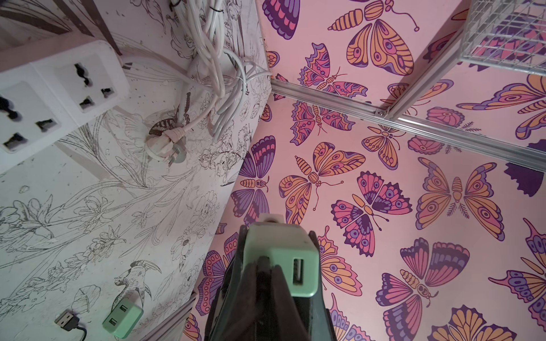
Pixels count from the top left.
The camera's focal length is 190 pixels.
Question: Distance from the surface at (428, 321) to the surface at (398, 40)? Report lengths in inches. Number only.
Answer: 26.6

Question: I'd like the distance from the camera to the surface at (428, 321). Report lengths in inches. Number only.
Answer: 20.5

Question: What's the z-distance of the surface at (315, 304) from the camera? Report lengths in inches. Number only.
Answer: 4.7

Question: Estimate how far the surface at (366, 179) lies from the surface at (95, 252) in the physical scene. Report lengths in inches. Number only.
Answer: 26.2

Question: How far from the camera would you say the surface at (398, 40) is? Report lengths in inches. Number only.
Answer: 16.1

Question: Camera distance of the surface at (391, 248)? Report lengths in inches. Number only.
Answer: 22.4

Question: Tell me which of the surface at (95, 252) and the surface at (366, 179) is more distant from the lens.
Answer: surface at (366, 179)

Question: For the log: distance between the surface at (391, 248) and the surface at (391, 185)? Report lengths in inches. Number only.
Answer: 7.0

